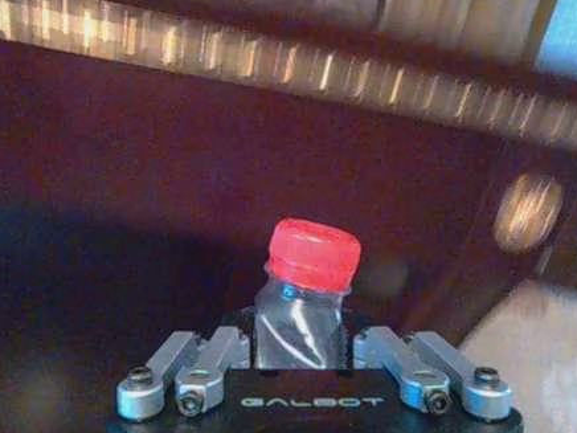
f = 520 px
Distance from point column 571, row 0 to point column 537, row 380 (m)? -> ~1.438 meters
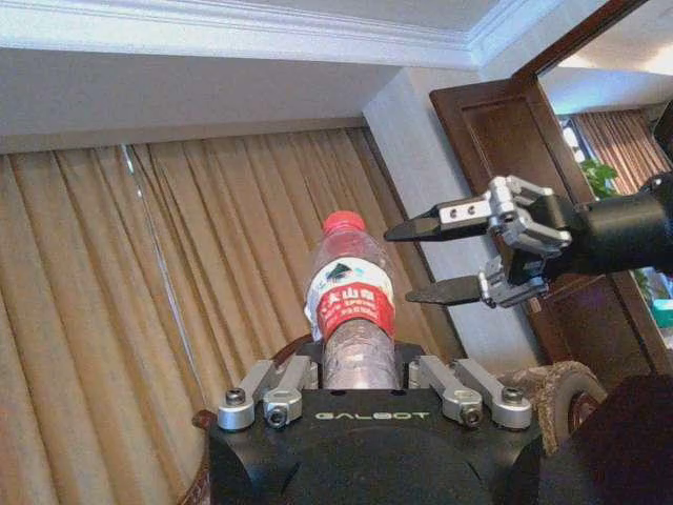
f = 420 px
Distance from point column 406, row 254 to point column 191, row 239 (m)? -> ~1.469 meters
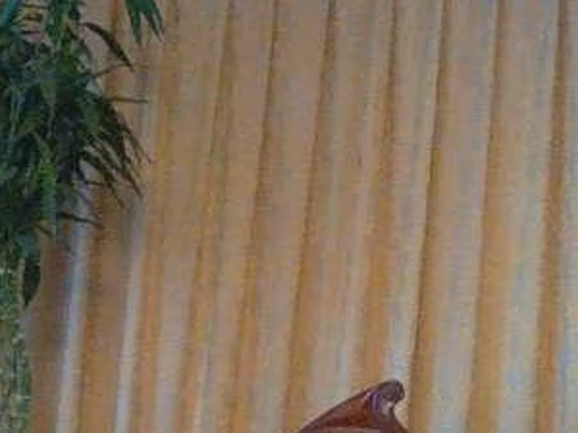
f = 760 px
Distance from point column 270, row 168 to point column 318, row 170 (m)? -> ~0.155 meters
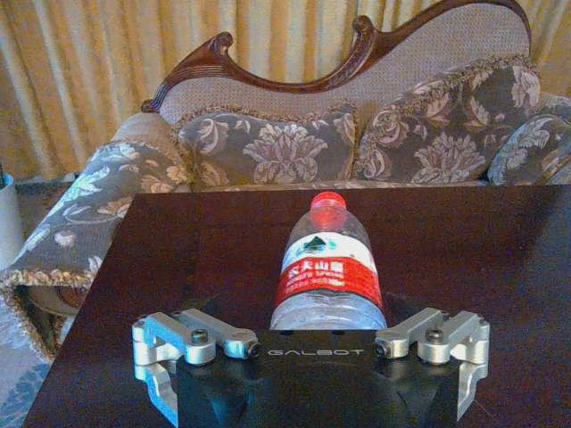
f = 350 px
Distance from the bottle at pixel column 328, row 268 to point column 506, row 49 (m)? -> ~1.722 meters
